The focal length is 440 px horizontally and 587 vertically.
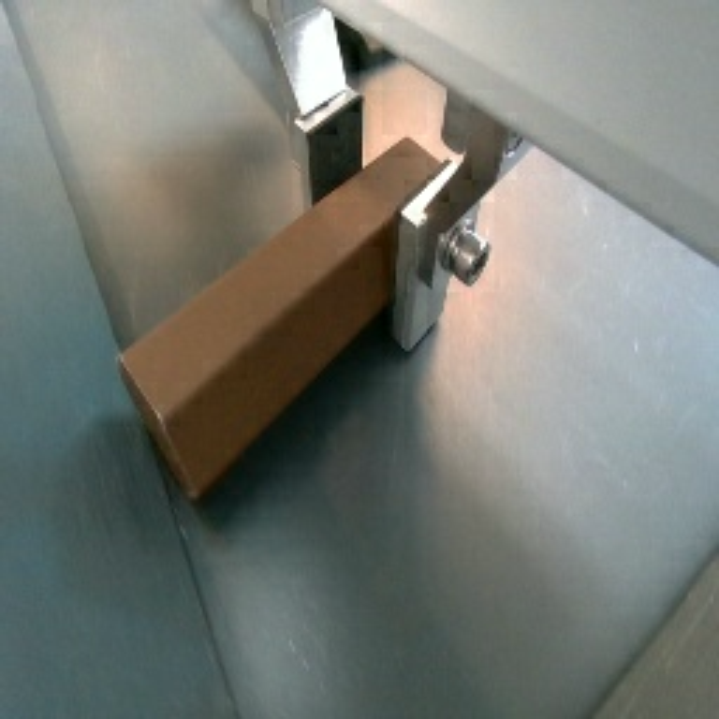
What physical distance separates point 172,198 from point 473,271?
121mm

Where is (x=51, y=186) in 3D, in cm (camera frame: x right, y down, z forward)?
(-10.5, -4.5, 15.2)

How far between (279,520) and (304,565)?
1.1 cm

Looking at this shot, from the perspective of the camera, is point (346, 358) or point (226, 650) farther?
point (346, 358)

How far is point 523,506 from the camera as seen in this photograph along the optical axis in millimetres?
117

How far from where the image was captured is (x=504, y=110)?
2.78 inches

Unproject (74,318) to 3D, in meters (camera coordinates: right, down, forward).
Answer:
(-0.077, -0.008, 0.121)

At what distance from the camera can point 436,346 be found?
0.142 metres

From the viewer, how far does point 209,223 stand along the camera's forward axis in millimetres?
167

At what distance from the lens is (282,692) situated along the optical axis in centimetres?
9.6

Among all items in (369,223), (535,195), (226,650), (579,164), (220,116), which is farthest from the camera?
(220,116)

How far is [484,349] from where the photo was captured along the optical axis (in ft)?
0.465

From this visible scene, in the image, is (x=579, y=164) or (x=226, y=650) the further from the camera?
(x=226, y=650)

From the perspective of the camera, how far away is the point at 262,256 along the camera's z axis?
0.394 feet

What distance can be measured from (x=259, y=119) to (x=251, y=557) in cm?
15.2

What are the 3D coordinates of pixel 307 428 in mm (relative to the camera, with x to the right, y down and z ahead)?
(-13, 15, 127)

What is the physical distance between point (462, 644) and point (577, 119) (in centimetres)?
8.5

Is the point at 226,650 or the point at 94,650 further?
the point at 226,650

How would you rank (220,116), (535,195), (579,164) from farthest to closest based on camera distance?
(220,116) > (535,195) > (579,164)

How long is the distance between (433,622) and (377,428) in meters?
0.042

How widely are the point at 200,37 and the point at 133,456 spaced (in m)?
0.201

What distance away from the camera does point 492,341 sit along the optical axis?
14.3 centimetres

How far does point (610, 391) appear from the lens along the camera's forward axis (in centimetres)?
13.5
